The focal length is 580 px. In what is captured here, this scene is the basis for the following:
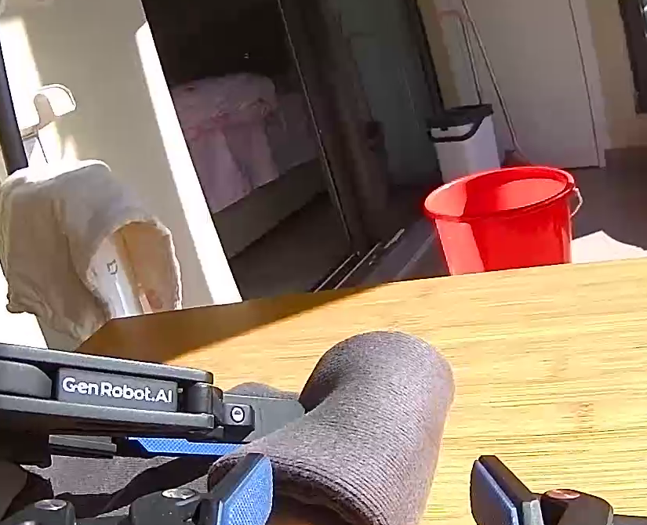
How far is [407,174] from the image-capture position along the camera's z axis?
2388 mm

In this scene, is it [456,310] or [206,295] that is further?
[206,295]

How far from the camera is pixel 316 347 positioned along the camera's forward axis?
1.274 ft

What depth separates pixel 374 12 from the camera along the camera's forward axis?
7.107 ft

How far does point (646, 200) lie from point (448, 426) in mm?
1846

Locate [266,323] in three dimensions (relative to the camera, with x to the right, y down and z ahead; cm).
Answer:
(-4.4, 4.6, 44.6)

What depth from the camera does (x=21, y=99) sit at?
668 mm

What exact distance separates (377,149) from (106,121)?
1.412 m

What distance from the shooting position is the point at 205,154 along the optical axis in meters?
1.995

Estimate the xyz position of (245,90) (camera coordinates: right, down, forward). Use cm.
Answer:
(-30.2, -65.5, 215.2)

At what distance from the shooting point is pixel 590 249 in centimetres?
159.3

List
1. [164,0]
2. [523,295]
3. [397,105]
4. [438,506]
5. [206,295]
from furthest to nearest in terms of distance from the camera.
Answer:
[397,105] > [164,0] > [206,295] > [523,295] > [438,506]

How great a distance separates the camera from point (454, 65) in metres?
2.363

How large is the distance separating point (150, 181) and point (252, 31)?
1193mm

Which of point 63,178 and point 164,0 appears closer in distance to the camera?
point 63,178

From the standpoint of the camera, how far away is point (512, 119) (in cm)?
234.5

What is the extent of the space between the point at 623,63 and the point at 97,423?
2.432 m

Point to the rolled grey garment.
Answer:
[364,431]
